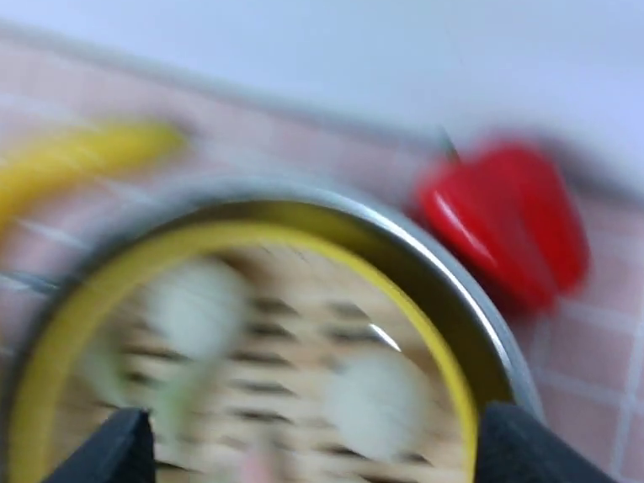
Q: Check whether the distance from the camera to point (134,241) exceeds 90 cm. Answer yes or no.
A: no
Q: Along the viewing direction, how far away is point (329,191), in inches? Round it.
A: approx. 15 in
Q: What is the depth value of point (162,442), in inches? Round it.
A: approx. 14 in
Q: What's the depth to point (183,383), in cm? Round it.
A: approx. 36 cm
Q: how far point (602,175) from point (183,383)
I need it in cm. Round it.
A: approx. 24 cm
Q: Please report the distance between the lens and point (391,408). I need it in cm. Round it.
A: approx. 33 cm
